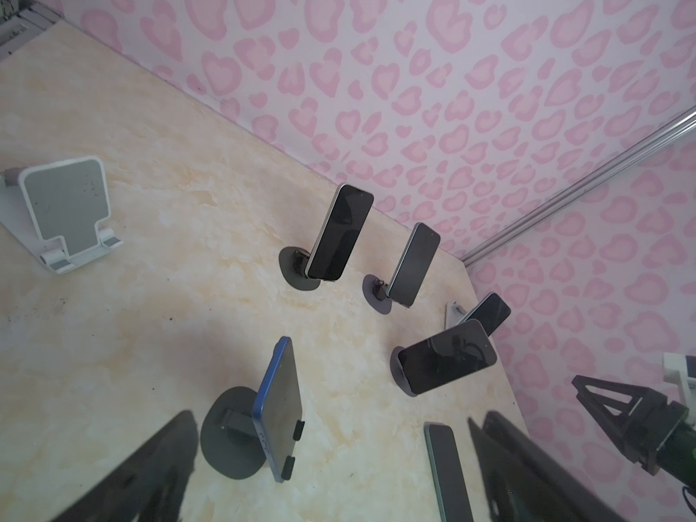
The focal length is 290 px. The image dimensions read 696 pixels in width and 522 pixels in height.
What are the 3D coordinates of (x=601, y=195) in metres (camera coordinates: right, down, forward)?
(0.691, -0.167, 0.828)

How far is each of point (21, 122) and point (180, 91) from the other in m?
0.286

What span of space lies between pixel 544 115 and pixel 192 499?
35.83 inches

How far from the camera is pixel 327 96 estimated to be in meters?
0.611

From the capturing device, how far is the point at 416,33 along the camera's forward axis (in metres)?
0.549

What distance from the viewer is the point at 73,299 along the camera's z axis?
0.281 meters

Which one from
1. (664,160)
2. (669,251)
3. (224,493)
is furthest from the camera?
(664,160)

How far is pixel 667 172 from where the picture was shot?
0.738 m

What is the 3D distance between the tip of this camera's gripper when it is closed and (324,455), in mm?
334

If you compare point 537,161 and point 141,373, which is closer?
point 141,373

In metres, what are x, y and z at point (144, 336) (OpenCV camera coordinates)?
(-0.221, 0.077, 0.307)

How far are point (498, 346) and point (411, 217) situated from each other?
46.1 cm

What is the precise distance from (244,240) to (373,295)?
280mm

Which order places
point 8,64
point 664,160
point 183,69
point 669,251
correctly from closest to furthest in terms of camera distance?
point 8,64, point 183,69, point 669,251, point 664,160

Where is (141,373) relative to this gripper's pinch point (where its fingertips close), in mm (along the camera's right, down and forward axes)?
(-207, 56, 195)

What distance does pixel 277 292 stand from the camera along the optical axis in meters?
0.452

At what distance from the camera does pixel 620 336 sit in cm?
72.1

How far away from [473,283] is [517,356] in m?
0.260

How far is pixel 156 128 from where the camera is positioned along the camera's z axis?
45.5cm

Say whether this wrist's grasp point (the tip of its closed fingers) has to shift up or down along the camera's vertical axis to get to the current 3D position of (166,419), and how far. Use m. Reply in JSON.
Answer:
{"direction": "down", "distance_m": 0.098}

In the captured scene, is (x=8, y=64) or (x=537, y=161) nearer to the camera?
(x=8, y=64)

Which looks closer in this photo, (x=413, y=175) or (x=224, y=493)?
(x=224, y=493)

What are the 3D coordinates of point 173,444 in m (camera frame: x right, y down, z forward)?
(-0.048, 0.047, 0.078)

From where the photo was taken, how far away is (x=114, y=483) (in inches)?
2.44

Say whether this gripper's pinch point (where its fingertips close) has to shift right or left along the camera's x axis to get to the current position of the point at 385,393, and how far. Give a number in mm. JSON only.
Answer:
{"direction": "right", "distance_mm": 67}

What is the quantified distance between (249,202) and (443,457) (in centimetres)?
52.2

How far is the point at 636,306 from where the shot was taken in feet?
2.345
